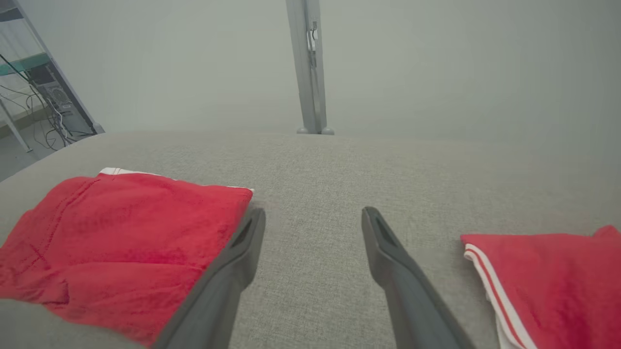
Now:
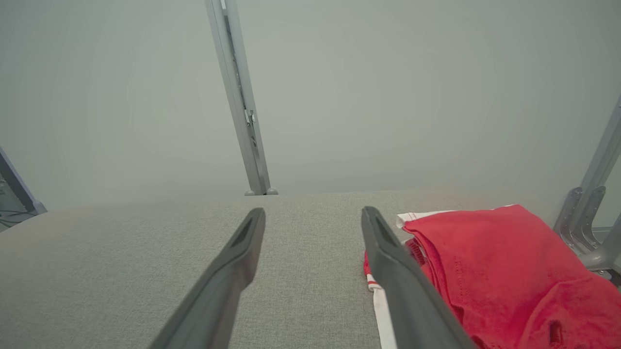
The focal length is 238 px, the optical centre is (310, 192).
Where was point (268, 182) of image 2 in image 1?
[324, 121]
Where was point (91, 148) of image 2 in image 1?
[140, 68]
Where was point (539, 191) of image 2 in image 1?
out of view
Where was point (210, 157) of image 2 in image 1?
[261, 85]
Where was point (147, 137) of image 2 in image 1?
[194, 57]
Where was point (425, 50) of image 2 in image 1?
out of view
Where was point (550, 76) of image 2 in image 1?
out of view
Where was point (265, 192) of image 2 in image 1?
[319, 131]
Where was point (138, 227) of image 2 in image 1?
[181, 160]
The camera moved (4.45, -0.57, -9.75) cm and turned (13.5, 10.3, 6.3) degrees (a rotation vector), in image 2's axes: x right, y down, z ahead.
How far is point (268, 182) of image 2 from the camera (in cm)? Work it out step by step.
Match in image 1: (324, 121)
Lens distortion: small
Without the rotation = (324, 121) rotated by (-13.5, -10.3, -6.3) degrees = (277, 180)
Shift in x = 277 − 268 = 9 px, too small to triangulate
Depth ≈ 82.2 cm
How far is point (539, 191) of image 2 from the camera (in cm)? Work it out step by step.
Match in image 1: out of view, so can't triangulate
Depth ≈ 71.8 cm
